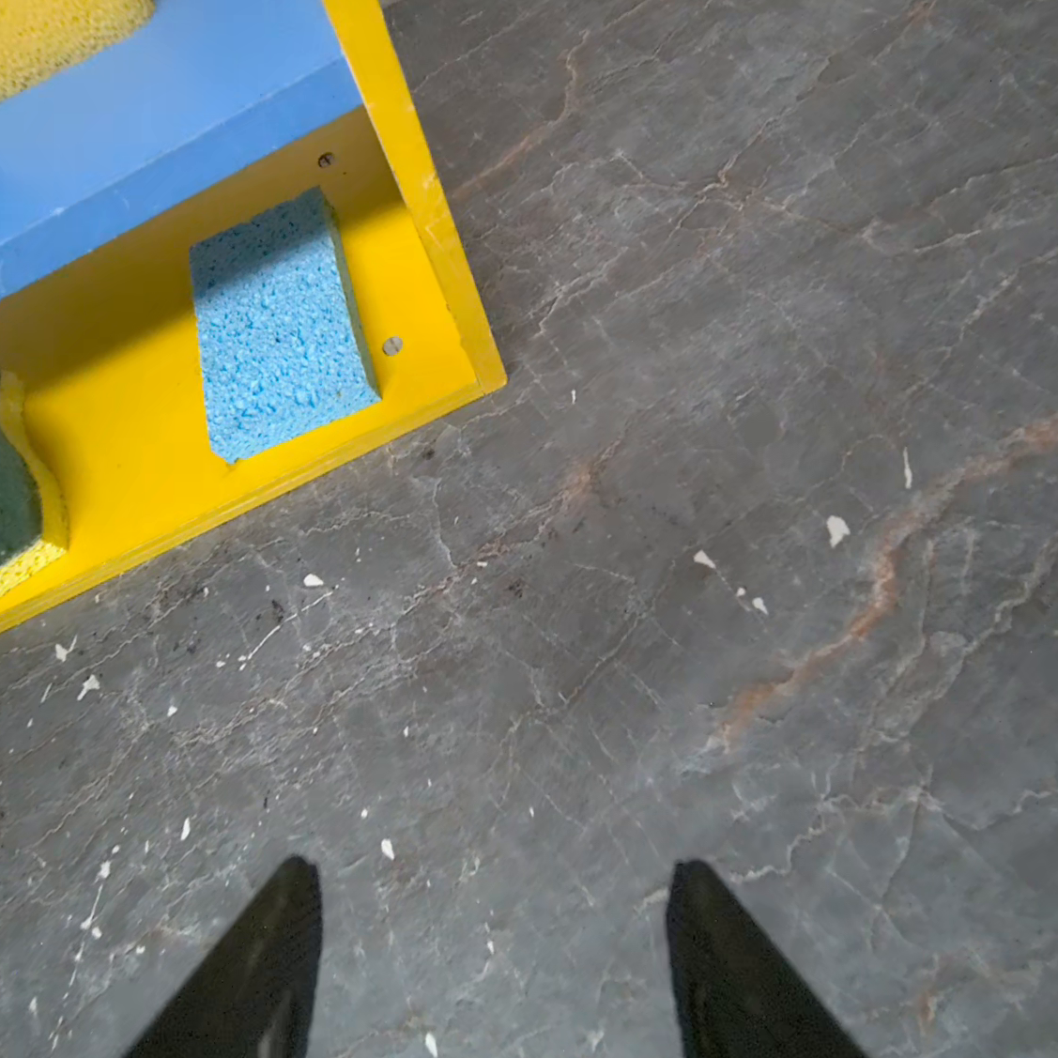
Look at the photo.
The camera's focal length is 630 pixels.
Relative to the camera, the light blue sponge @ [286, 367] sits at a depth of 27.8 cm.
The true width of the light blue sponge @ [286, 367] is 7.6 cm.
